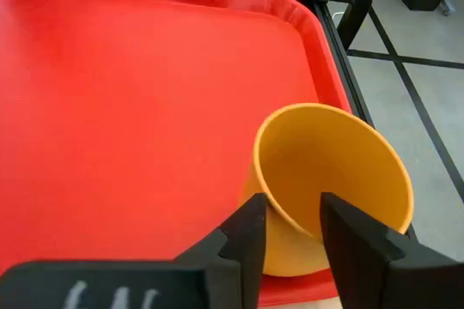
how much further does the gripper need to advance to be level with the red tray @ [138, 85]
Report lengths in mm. 164
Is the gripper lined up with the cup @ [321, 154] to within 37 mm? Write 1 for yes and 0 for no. 1
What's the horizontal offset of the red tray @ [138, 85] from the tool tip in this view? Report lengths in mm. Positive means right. -126
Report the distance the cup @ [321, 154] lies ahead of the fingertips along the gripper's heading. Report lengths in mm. 53
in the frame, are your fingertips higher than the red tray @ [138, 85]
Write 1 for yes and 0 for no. 0
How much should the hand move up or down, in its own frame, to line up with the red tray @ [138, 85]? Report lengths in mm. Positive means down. -28
